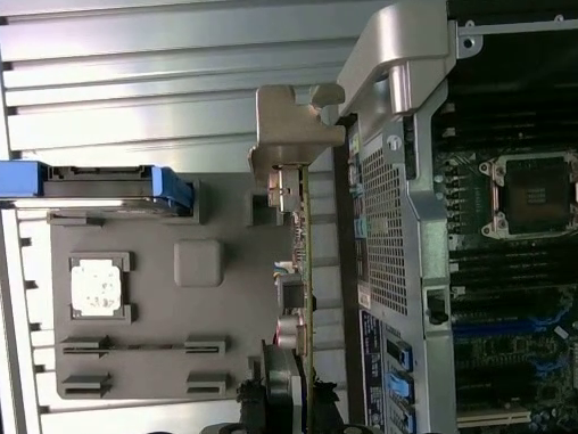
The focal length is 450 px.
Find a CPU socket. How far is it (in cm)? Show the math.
Position in the image: (537, 188)
Edge pixels: (531, 153), (536, 236)
Apparent size = √((536 - 531)² + (236 - 153)²) = 83 px
Actual size ≈ 7.4 cm
Distance from the camera = focal length · actual size / apparent size = 450 · 7.4 / 83 = 40.1 cm
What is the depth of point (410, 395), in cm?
27.7
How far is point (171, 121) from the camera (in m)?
0.41
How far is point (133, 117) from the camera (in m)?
0.41
